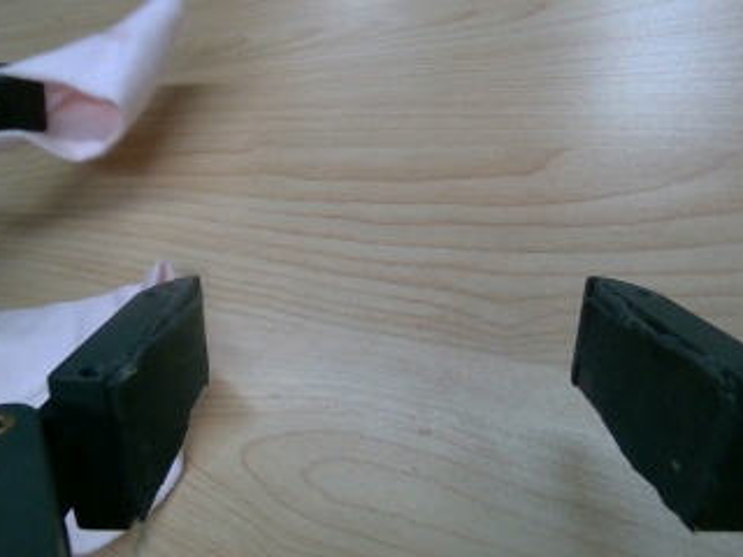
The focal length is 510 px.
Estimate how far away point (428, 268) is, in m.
0.169
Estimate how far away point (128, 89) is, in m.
0.215
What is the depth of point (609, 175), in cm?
16.9
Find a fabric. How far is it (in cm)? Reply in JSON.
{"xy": [98, 75], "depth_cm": 21.3}
